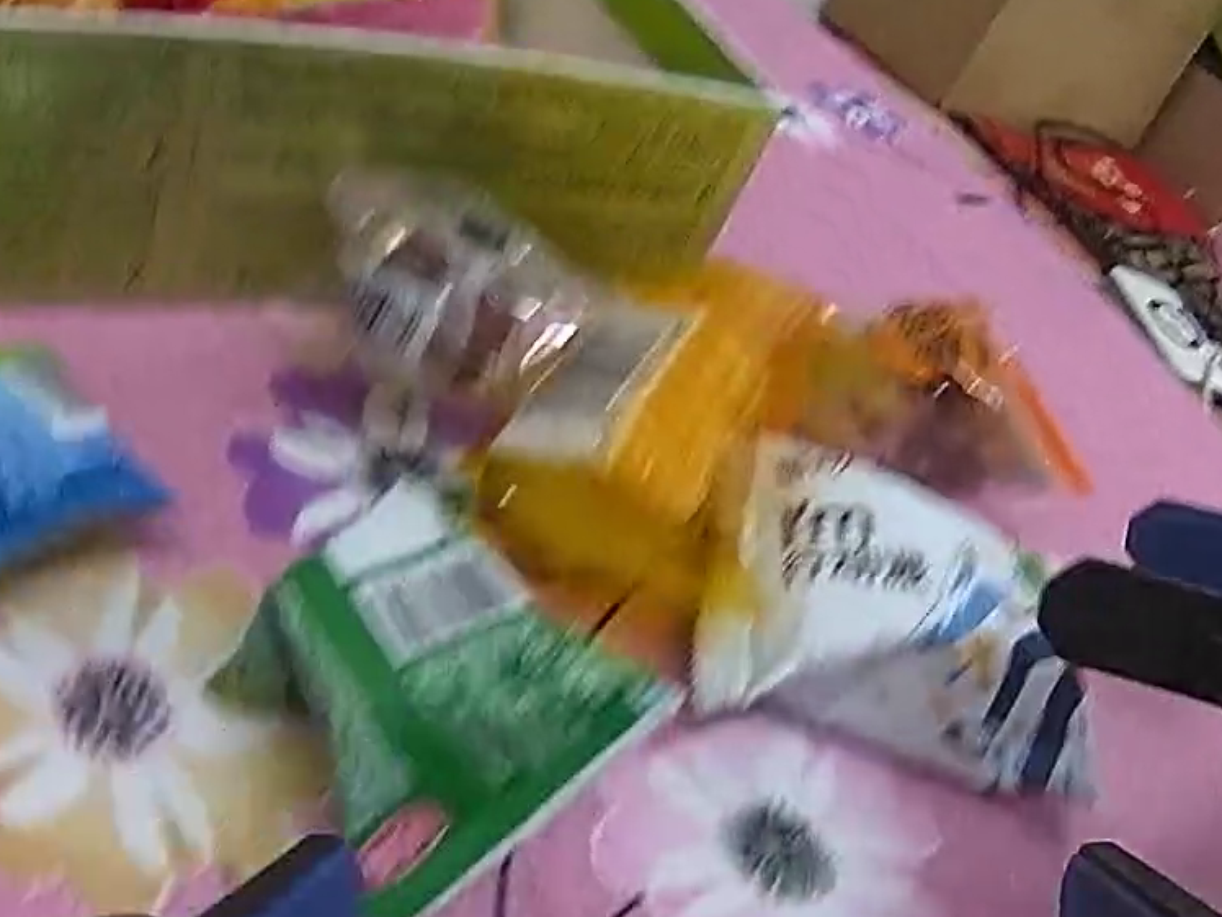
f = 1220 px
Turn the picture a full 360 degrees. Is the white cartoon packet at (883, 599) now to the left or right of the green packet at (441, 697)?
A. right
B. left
A
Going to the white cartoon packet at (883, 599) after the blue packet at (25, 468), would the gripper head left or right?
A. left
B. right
B
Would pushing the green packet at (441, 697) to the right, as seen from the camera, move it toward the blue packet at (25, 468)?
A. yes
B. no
B
